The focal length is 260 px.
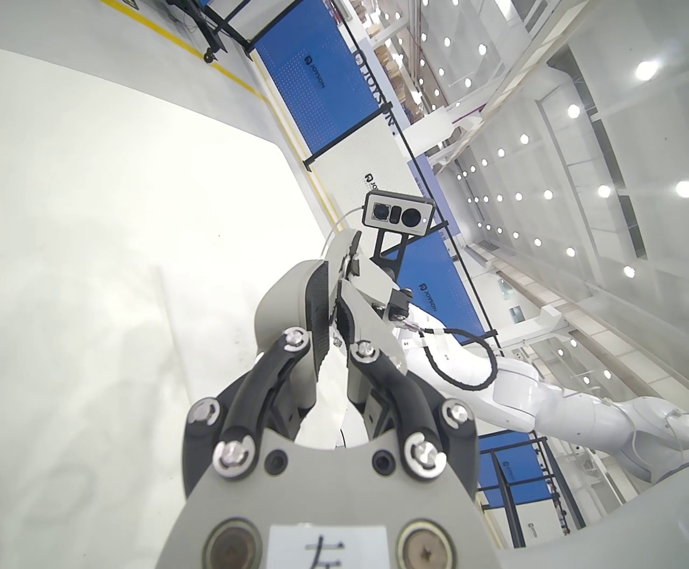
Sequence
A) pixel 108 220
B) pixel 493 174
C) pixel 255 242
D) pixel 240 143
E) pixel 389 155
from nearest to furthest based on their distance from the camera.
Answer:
pixel 108 220 → pixel 255 242 → pixel 240 143 → pixel 389 155 → pixel 493 174

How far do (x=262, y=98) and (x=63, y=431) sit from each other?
3399 mm

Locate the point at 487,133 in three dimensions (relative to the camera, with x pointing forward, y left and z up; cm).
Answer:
(534.4, -329.5, 325.3)

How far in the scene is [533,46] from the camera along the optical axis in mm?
3190

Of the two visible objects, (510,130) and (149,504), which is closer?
(149,504)

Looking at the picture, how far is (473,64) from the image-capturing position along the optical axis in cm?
450.0

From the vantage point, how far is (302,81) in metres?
2.879

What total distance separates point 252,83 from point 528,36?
4000 millimetres

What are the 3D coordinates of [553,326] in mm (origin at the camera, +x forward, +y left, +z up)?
(4862, -4300, -815)

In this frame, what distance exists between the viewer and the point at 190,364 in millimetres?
253

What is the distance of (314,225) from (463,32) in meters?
6.146

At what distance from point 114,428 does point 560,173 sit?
6.007 m

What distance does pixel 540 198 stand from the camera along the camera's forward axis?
15.802 feet

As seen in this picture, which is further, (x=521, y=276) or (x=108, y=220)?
(x=521, y=276)

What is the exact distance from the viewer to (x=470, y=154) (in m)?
5.865

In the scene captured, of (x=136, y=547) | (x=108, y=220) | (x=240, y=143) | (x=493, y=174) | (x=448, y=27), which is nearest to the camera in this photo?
(x=136, y=547)

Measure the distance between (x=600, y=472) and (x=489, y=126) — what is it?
6.668 m

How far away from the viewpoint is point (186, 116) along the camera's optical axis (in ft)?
1.266

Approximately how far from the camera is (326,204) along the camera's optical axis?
10.697 feet

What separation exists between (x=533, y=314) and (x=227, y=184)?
712.2cm

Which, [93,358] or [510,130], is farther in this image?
[510,130]

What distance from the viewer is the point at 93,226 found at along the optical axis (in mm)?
217

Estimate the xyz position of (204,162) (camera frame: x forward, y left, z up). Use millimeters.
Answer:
(387, 199, 188)
